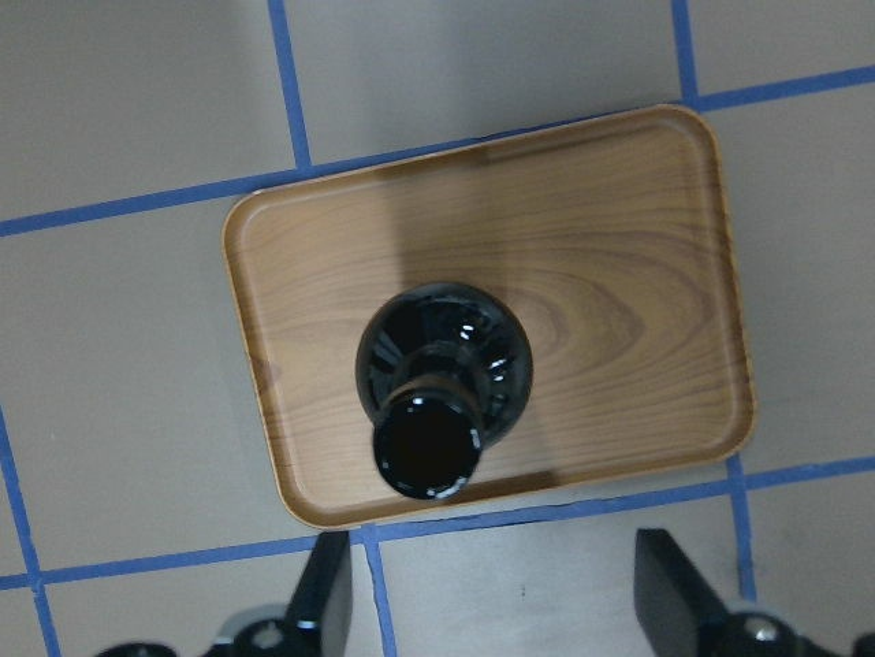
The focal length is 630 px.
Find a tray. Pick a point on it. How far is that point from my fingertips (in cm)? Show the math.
Where the fingertips would meet: at (490, 558), depth ≈ 16.0 cm
Tray: at (588, 222), depth ≈ 39.5 cm
Ahead = object depth - fingertip depth = 39.5 - 16.0 = 23.5 cm
Right of the fingertips ≈ 7.9 cm
Down from the fingertips ≈ -12.4 cm
Total distance = √(ahead² + right² + down²) = √(23.5² + 7.9² + (-12.4)²) = 27.7 cm
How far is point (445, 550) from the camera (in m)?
0.43
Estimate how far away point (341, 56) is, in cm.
39.3
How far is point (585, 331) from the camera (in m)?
0.40
